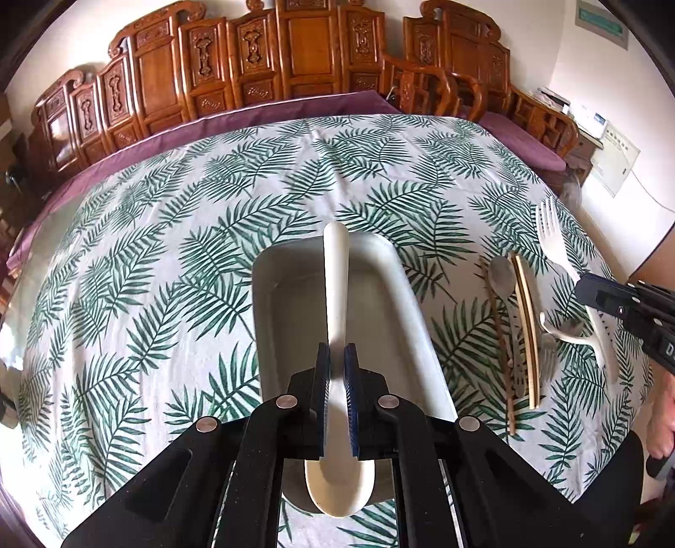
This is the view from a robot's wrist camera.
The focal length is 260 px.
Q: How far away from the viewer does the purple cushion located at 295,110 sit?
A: Approximately 80.8 cm.
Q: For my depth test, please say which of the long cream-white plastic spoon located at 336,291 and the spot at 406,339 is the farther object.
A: The spot at 406,339.
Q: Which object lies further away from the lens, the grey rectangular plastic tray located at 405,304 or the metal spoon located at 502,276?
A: The metal spoon.
